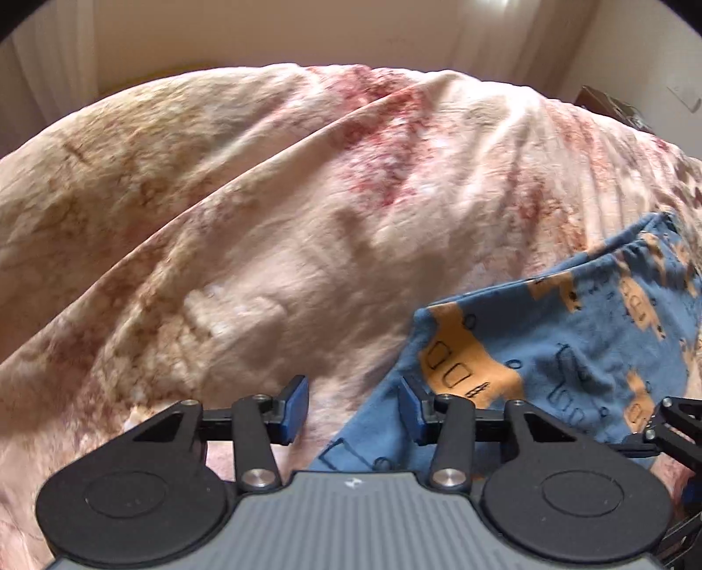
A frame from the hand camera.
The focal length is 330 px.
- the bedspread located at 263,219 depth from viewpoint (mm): 182
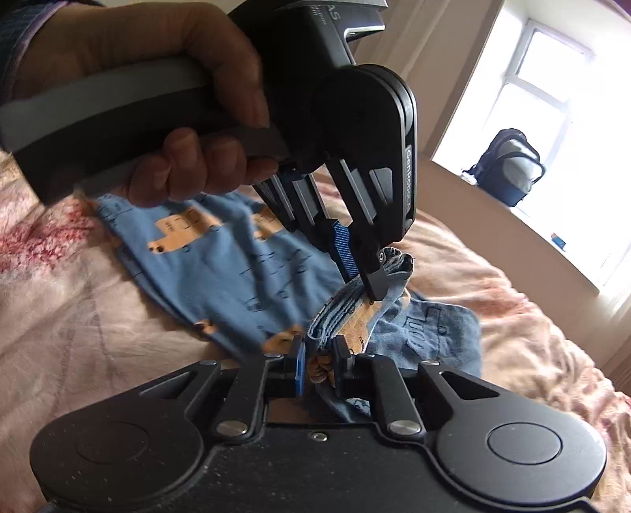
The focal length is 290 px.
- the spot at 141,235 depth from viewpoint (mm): 237
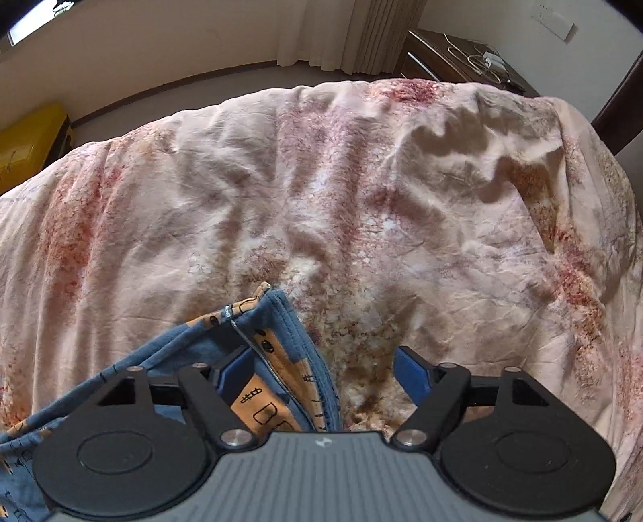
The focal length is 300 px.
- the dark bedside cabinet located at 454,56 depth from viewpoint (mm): 594
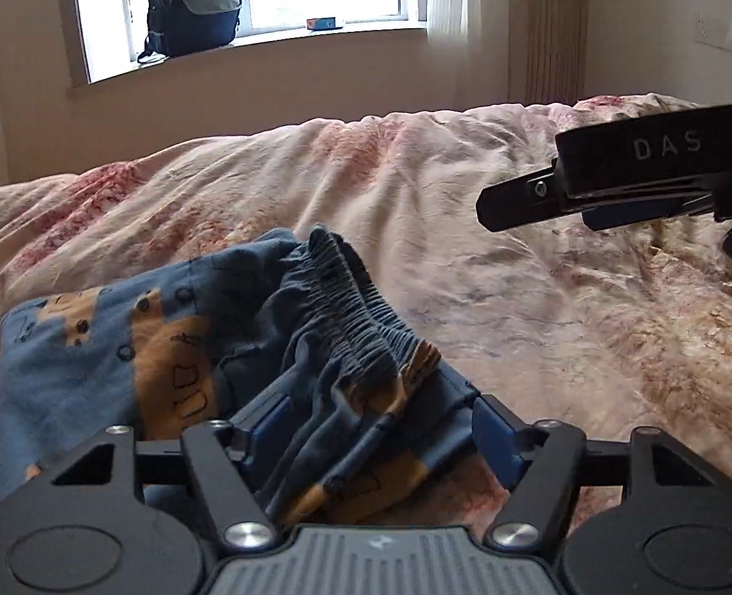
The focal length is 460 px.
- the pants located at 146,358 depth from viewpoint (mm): 168
